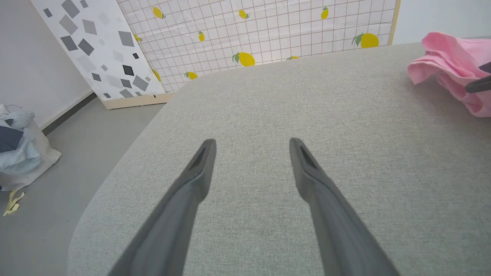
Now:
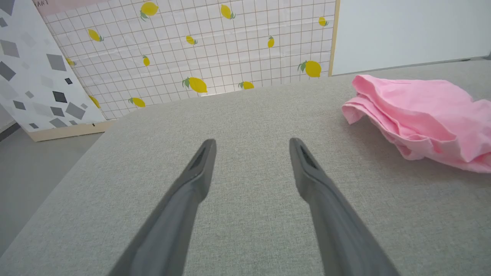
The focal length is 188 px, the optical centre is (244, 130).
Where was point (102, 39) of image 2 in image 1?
[164, 16]
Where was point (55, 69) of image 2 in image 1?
[125, 45]
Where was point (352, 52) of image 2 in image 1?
[418, 24]
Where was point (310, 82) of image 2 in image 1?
[369, 50]
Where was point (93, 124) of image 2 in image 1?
[154, 95]
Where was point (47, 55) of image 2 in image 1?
[119, 32]
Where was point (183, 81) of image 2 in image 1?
[233, 56]
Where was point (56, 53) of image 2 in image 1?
[126, 30]
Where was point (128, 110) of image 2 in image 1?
[184, 83]
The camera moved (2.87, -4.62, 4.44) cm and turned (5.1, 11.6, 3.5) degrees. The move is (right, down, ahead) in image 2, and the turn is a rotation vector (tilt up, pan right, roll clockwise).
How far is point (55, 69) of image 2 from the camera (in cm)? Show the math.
In image 1: (125, 45)
Lens distortion: too large to triangulate
Depth ≈ 87.6 cm
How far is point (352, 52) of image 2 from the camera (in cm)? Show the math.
In image 1: (418, 24)
Lens distortion: too large to triangulate
Depth ≈ 107.5 cm
